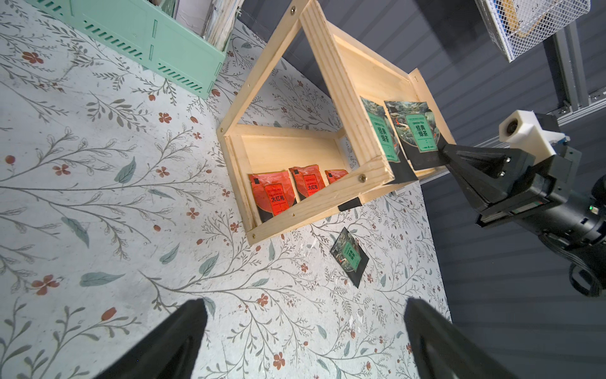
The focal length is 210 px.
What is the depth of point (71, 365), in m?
0.178
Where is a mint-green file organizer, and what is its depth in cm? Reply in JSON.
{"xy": [129, 25], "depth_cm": 26.4}
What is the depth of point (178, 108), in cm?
32.0
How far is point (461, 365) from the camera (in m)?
0.062
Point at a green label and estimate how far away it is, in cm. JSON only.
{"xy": [417, 121], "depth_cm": 29.1}
